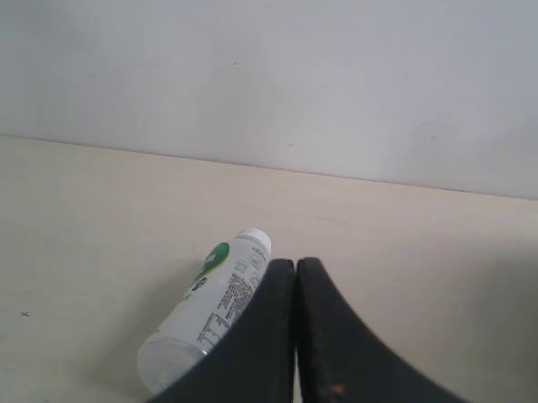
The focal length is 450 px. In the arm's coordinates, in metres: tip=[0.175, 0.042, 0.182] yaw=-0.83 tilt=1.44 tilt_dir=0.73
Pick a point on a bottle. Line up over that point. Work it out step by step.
Bottle: pixel (215, 316)
Going straight down, the gripper lands: below the image
Gap right in the image ≈ -0.043 m
Gap up in the image ≈ 0.147 m
Image right, in the arm's axes = (cos(yaw), sin(yaw)) = (cos(-0.83), sin(-0.83)) = (0.675, -0.738)
Image up, in the arm's axes = (-sin(yaw), cos(yaw)) = (0.738, 0.675)
Move = gap right × image right + gap up × image up = -0.043 × (0.675, -0.738) + 0.147 × (0.738, 0.675) = (0.079, 0.131) m
Goal = tip + move = (0.175, 0.042) + (0.079, 0.131) = (0.254, 0.173) m
Length of the move = √(0.079² + 0.131²) = 0.153 m
Lined up before moving (within 0.02 m)? 0.153 ≥ 0.02, so no
